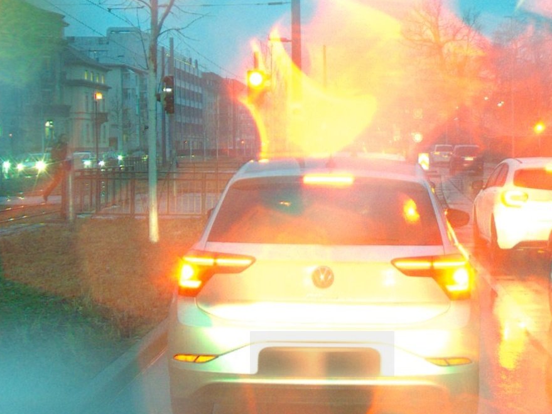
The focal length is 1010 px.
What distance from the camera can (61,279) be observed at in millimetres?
11390

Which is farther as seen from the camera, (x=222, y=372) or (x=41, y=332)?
(x=41, y=332)

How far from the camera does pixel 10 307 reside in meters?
9.37

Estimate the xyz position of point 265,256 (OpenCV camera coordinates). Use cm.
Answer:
(-5, 24, 522)

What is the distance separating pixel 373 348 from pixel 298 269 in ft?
1.74

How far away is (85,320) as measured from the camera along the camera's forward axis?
28.0 feet

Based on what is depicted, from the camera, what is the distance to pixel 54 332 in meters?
8.04

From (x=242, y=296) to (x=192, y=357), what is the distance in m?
0.39

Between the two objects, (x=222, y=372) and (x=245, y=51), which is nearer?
(x=222, y=372)

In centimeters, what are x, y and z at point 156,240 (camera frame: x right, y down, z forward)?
(-168, 45, 1483)

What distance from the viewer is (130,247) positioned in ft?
49.4

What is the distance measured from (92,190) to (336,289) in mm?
18939

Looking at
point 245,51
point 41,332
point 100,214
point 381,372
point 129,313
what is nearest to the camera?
point 381,372

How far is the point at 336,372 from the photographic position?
511 centimetres

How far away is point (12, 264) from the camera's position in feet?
42.5

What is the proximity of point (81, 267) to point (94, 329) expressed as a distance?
15.0 ft

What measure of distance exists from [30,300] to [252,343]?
5150mm

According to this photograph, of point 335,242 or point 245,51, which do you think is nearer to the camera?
point 335,242

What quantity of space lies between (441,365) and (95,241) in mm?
11676

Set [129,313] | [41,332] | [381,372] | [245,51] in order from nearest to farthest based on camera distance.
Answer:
[381,372] < [41,332] < [129,313] < [245,51]

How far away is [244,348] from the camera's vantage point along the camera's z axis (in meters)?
5.20

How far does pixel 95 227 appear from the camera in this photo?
18924 millimetres

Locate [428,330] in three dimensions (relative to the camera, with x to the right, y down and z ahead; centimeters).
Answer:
(77, 60, 513)
